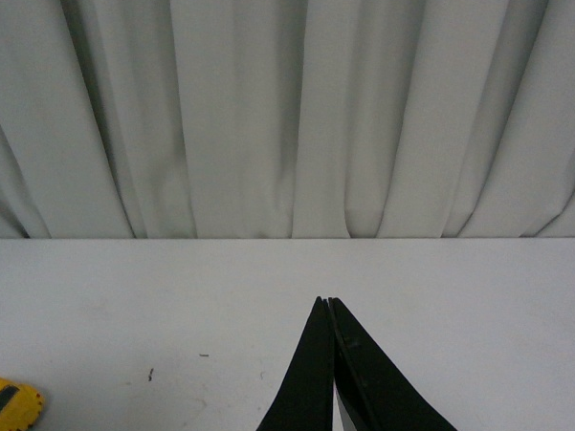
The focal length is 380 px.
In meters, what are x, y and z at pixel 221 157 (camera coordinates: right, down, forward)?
(-0.085, -0.075, 0.487)

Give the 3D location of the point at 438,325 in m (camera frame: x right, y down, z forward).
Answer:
(0.177, 0.129, 0.446)

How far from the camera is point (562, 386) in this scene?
1.248 feet

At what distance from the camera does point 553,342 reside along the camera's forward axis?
42.8 cm

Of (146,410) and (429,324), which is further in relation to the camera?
(429,324)

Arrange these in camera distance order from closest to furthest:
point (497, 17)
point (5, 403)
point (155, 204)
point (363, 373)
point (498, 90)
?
1. point (363, 373)
2. point (5, 403)
3. point (497, 17)
4. point (498, 90)
5. point (155, 204)

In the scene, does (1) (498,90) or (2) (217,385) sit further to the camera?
(1) (498,90)

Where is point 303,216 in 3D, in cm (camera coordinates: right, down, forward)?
(2.3, 0.2, 55.6)

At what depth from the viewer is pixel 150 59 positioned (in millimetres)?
425

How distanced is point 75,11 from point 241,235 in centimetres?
35.1

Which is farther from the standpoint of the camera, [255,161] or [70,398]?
[255,161]

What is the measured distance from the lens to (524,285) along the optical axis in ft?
1.660

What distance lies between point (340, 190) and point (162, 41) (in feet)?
0.925

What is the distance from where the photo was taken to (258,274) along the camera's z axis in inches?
20.44

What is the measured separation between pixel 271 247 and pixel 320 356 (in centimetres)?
50.0

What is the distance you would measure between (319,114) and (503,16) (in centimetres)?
20.6

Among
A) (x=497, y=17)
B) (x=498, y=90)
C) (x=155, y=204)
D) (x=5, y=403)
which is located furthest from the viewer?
(x=155, y=204)

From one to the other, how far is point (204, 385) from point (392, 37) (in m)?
0.422

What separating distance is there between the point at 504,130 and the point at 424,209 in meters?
0.141

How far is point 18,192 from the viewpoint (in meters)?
0.533

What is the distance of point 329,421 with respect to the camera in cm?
6.0

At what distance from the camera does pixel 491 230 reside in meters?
0.583

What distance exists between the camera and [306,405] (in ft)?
0.207
